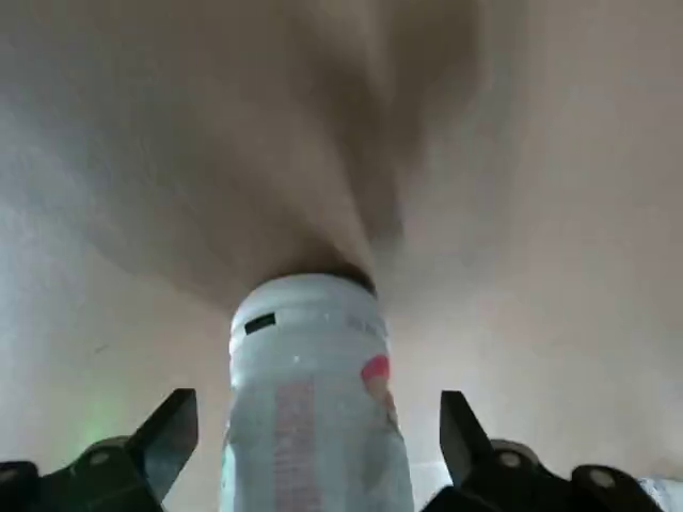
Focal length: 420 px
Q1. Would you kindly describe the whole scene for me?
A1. Two dark gripper fingers reach in from the lower corners, with a white container bearing pink and red markings between them. The background is a plain beige-grey surface with soft dark shadows spreading out beyond the container. There is a faint greenish glow at the lower left, and part of another pale object shows at the lower right edge.

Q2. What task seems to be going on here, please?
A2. The gripper seems to be lining up to grasp a white container.

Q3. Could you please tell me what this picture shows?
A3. A white cylindrical container with a printed label sits between two black gripper fingers against a plain, pale surface.

